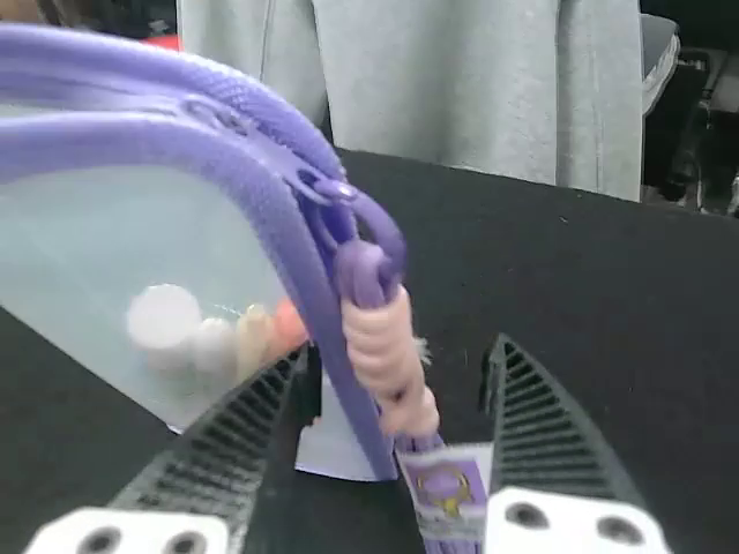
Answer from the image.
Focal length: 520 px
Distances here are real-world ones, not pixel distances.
> I'm wondering how far the spot at (716, 315) is from the spot at (179, 525). Reply in plain English.
The direct distance between the spot at (179, 525) and the spot at (716, 315) works out to 11.8 inches.
> Which object, the spot at (584, 202) or the spot at (65, 360), has more distance to the camera? Reply in plain English.
Seen from the camera, of the spot at (584, 202) and the spot at (65, 360) the further one is the spot at (584, 202).
> What distance is the spot at (31, 457) from the camera at? Reply in plain English.
The spot at (31, 457) has a depth from the camera of 10.2 inches.
